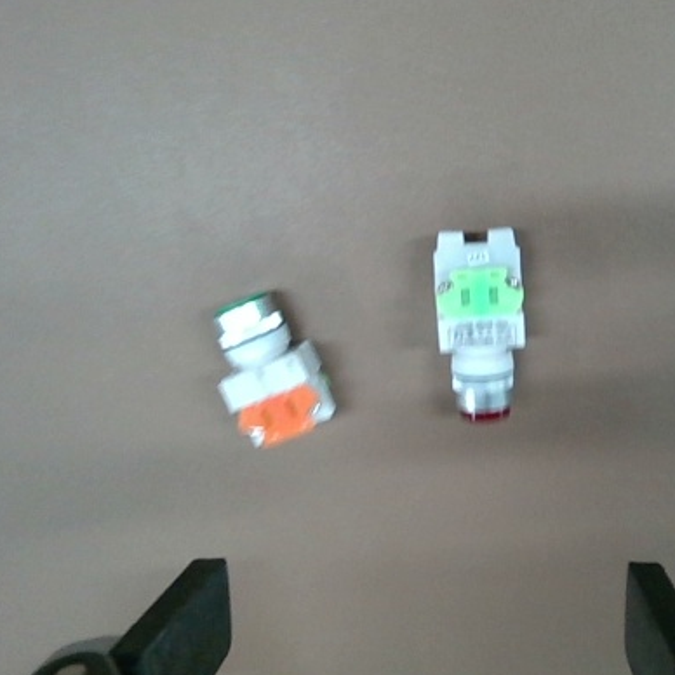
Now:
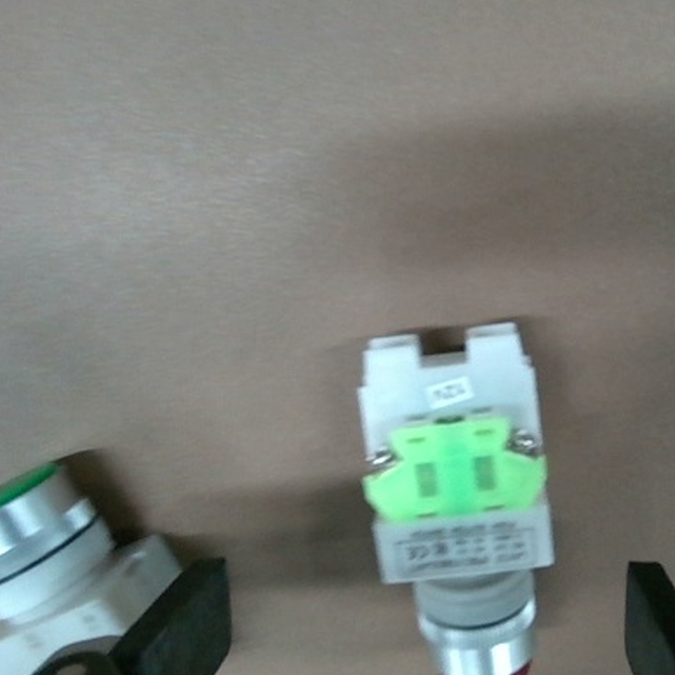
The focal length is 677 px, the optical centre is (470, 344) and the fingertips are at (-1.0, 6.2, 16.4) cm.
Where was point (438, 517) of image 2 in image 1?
[470, 316]
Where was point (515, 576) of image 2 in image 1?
[505, 350]
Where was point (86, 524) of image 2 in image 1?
[280, 323]
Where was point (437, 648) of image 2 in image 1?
[460, 395]
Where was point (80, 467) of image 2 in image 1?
[277, 295]
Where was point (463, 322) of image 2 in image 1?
[486, 227]
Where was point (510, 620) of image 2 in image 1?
[501, 379]
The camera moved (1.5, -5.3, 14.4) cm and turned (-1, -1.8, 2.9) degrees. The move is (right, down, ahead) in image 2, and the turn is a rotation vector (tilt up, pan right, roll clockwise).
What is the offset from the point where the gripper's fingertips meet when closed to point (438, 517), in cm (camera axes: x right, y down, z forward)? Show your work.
In image 1: (470, 316)
Lens distortion: small
Corrected for the turn = (470, 316) rotated by (1, 1.8, -2.9) degrees = (490, 304)
Parallax in y = 304 − 517 = -213 px
Pixels from centre = 304 − 344 = -40 px
Depth = (focal length × move down − pixels from centre × move ahead) / parallax = (677 × (-5.3) − (-40) × 14.4) / (-213) = (-3588.1 − (-576)) / (-213) = -3012.1 / (-213) = 14.1 cm
Right of the camera = (x − centre x) × depth / focal length = (438 − 470) × 14.1 / 677 = -0.7 cm
Down from the camera = (y − centre y) × depth / focal length = (517 − 344) × 14.1 / 677 = 3.6 cm
Offset = (right, down, depth) − fingertips = (-0.7, 3.6, 14.1) − (-1.0, 6.2, 16.4) = (0.3, -2.6, -2.3) cm
Would the fingertips close on that exact spot? no
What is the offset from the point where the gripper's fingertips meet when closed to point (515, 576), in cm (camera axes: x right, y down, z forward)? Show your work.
In image 1: (505, 350)
Lens distortion: small
Corrected for the turn = (505, 350) rotated by (1, 1.8, -2.9) degrees = (526, 336)
Parallax in y = 336 − 576 = -240 px
Pixels from centre = 336 − 344 = -8 px
Depth = (focal length × move down − pixels from centre × move ahead) / parallax = (677 × (-5.3) − (-8) × 14.4) / (-240) = (-3588.1 − (-115.2)) / (-240) = -3472.9 / (-240) = 14.5 cm
Right of the camera = (x − centre x) × depth / focal length = (515 − 470) × 14.5 / 677 = 1.0 cm
Down from the camera = (y − centre y) × depth / focal length = (576 − 344) × 14.5 / 677 = 5.0 cm
Offset = (right, down, depth) − fingertips = (1.0, 5.0, 14.5) − (-1.0, 6.2, 16.4) = (2.0, -1.2, -1.9) cm
Would the fingertips close on that exact spot? maybe
